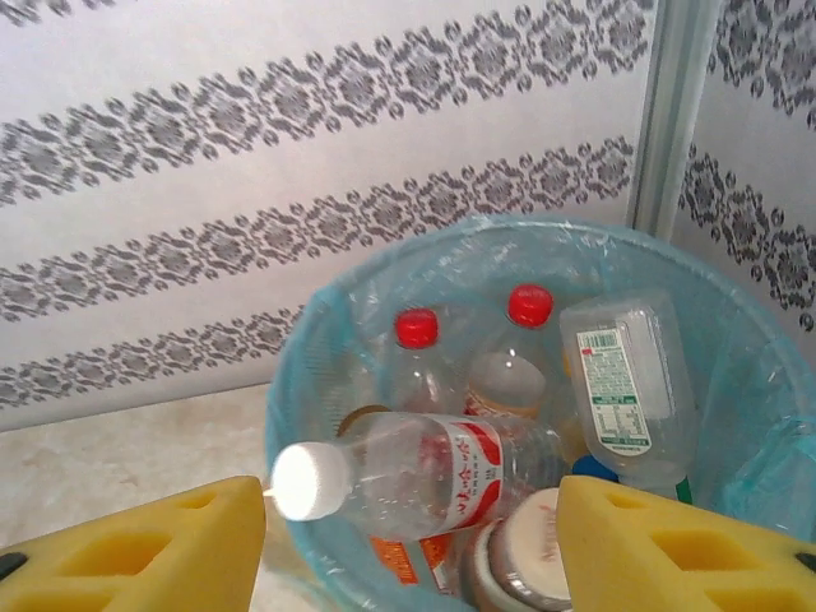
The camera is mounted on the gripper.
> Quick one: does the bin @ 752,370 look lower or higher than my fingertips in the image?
In the image, the bin @ 752,370 appears higher than the fingertips.
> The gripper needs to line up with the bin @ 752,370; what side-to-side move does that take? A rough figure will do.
7 in right, approximately.
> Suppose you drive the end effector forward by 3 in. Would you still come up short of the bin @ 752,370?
yes
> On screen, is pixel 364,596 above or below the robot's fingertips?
Pixel 364,596 appears below the robot's fingertips in the frame.
